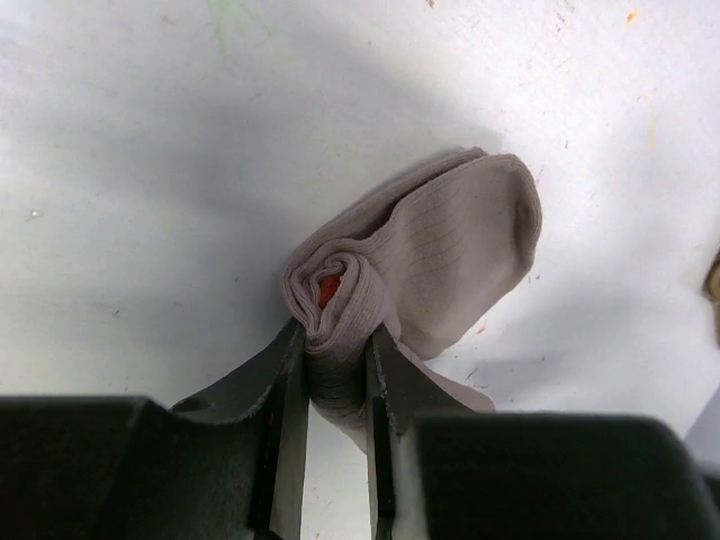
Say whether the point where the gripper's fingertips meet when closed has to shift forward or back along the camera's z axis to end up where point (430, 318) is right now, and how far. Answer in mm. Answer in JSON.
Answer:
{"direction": "forward", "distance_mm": 30}

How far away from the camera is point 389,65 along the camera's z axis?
5.36 inches

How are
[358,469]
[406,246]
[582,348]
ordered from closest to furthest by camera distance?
[406,246] → [358,469] → [582,348]

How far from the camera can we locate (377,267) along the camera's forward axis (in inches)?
5.95

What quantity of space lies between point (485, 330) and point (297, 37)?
0.16 m

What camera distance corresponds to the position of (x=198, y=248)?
12.9 centimetres

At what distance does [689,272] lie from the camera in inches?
12.97

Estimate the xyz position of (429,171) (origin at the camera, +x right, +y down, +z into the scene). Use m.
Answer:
(0.025, -0.036, 0.157)

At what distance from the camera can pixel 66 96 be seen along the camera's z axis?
9.9 cm

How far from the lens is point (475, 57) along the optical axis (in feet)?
0.50

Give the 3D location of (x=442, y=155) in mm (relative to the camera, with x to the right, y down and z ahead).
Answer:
(31, -43, 162)

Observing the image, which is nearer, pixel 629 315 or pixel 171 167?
pixel 171 167

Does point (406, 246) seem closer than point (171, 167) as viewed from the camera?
No

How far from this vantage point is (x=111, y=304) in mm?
123

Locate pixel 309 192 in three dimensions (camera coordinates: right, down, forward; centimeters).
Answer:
(-1.5, -2.5, 14.0)

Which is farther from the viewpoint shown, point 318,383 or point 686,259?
point 686,259

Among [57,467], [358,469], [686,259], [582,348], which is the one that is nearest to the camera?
[57,467]

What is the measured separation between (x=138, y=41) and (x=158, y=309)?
0.07m

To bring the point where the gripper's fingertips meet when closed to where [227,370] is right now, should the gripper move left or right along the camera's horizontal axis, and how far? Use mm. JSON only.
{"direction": "left", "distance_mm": 39}

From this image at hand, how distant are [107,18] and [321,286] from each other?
3.47 inches

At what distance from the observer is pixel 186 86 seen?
11.0cm

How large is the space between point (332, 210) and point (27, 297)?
0.09 meters

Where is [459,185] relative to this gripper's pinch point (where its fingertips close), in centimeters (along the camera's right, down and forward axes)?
(4.3, -5.0, 1.2)

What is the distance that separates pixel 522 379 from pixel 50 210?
0.25 meters

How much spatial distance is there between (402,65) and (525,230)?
3.46 inches

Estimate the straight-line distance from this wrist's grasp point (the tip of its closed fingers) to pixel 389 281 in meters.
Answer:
0.02

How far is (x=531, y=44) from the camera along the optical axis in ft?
0.53
